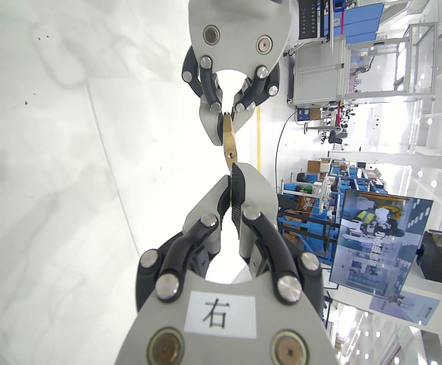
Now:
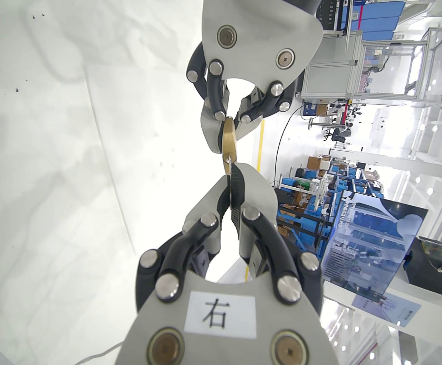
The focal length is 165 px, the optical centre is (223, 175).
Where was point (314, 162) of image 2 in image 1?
[313, 166]
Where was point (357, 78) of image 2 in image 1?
[346, 80]
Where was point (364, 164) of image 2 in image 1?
[364, 163]
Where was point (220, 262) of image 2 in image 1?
[227, 268]
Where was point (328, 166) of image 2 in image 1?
[328, 168]
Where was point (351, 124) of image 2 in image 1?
[346, 125]
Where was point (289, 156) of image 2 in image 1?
[289, 162]
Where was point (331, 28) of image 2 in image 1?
[315, 36]
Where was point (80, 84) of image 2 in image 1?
[84, 99]
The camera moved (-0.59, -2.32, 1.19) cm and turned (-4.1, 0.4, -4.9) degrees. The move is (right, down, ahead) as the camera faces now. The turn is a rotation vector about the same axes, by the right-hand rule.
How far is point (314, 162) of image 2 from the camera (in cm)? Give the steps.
Same point in image 1: (313, 166)
Lens distortion: small
Without the rotation = (313, 166) rotated by (4.1, -0.4, 4.9) degrees = (313, 162)
Disparity in x = 313 − 314 = -1 px, too small to triangulate
Depth ≈ 516.1 cm
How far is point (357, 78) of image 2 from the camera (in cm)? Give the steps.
Same point in image 1: (346, 80)
Lens distortion: too large to triangulate
Depth ≈ 224.4 cm
